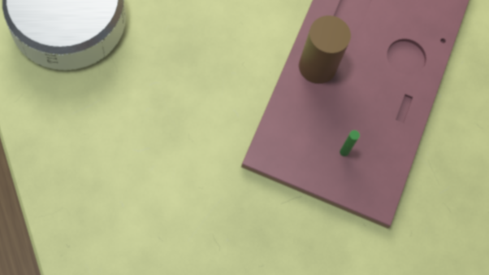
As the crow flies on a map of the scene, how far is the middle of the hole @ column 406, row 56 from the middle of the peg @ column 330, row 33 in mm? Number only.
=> 66
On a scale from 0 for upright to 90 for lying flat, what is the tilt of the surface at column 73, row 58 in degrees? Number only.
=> 0
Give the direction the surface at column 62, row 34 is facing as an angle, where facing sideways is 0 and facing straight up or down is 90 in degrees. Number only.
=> 90
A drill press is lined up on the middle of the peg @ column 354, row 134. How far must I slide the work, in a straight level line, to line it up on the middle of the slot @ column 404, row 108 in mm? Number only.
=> 56
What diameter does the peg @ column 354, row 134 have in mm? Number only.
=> 7
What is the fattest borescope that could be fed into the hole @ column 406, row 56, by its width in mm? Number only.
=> 29
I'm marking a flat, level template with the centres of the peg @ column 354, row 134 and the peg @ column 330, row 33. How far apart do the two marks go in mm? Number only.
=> 67
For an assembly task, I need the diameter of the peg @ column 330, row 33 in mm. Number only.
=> 28
